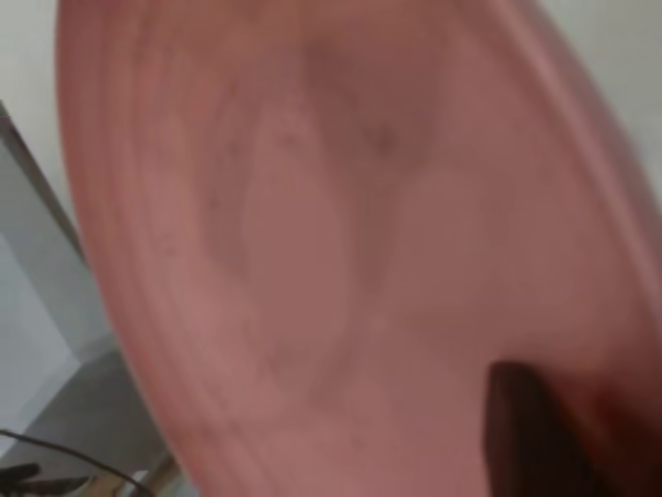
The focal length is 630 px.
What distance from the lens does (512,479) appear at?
87 millimetres

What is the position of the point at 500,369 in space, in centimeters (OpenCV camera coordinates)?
(3.4, 2.2, 12.2)

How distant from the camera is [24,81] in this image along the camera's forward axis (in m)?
0.485

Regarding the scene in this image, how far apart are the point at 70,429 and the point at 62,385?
0.071m

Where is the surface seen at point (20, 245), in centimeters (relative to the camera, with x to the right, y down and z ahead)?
(-39.4, -1.0, 82.0)

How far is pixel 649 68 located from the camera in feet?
0.823

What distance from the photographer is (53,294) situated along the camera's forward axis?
857mm

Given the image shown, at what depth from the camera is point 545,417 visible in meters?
0.102

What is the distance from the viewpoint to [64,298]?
0.868m

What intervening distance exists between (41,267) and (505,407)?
839mm

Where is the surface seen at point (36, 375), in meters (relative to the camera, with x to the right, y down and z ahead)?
(-0.393, 0.166, 0.866)

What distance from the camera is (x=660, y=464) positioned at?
0.375ft

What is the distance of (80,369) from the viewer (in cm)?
90.2

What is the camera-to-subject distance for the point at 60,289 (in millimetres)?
862
